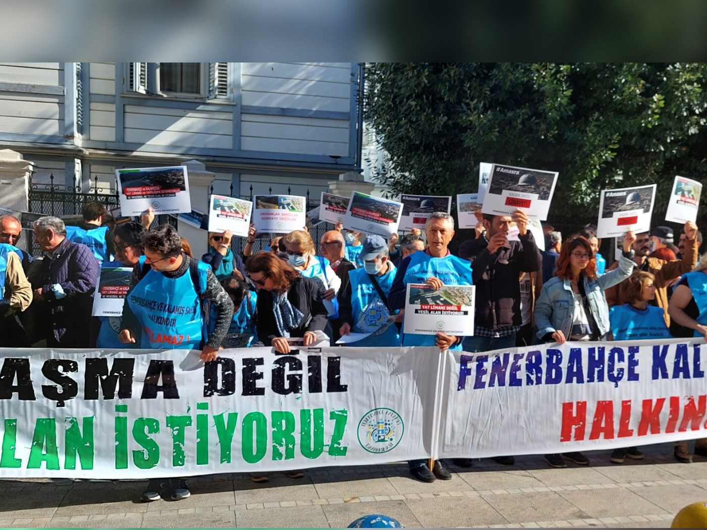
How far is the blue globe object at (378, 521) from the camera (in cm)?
287.5
